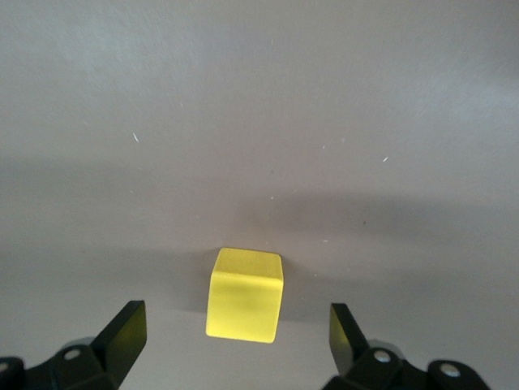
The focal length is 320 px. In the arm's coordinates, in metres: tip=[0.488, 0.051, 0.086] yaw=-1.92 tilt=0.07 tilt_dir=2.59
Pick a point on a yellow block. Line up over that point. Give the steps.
Yellow block: pixel (246, 290)
Where the gripper would land: (248, 250)
Error right in the image ≈ 0.000 m
Error up in the image ≈ -0.015 m
Image right, in the arm's axes = (cos(yaw), sin(yaw)) = (cos(-1.92), sin(-1.92)) = (-0.342, -0.940)
Image up, in the arm's axes = (-sin(yaw), cos(yaw)) = (0.940, -0.342)
Move = error right × image right + error up × image up = 0.000 × (-0.342, -0.940) + (-0.015) × (0.940, -0.342) = (-0.014, 0.005) m
Target = tip + move = (0.488, 0.051) + (-0.014, 0.005) = (0.474, 0.056) m
Distance to move = √((-0.014)² + 0.005²) = 0.015 m
Already lined up (within 0.02 m)? 0.015 < 0.02, so yes
